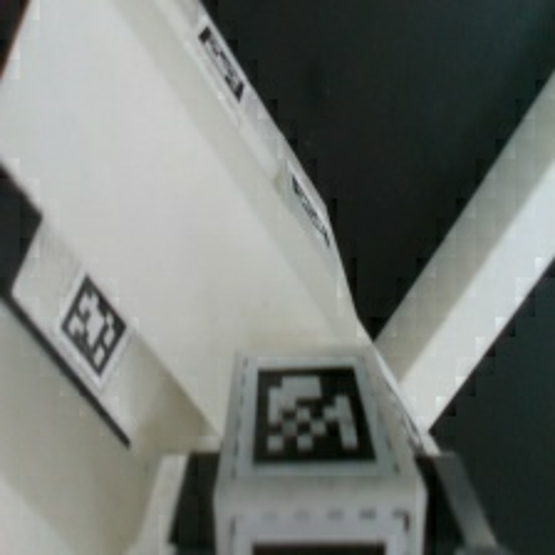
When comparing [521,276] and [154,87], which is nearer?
[154,87]

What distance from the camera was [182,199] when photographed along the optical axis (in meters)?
0.095

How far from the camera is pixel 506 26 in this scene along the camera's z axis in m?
0.175

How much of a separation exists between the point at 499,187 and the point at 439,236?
2.8cm

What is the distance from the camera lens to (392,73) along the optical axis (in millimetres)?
177

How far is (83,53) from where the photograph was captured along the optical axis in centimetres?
8.8

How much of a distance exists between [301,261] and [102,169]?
0.051m

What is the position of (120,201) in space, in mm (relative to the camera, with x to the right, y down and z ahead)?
(-39, -10, 95)

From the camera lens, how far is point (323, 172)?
0.185m

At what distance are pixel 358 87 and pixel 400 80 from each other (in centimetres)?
1.9

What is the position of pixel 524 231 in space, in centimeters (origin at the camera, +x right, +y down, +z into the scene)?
(10.0, -1.0, 16.2)

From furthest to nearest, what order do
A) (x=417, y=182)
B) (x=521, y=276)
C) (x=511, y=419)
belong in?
1. (x=511, y=419)
2. (x=417, y=182)
3. (x=521, y=276)

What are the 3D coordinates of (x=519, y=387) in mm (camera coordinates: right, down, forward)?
(128, 35, 212)

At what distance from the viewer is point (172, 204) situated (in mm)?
96

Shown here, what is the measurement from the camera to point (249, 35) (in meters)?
0.171

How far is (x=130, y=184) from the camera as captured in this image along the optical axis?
0.310 ft

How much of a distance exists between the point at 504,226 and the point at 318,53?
8.9cm

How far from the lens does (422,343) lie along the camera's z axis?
0.174m

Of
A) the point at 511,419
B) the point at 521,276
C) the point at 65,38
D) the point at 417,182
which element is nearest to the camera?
the point at 65,38

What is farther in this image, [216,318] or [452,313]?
[452,313]

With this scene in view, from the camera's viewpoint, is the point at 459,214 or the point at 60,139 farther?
the point at 459,214

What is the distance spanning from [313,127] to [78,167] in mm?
110

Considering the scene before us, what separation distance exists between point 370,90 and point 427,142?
3.1 cm
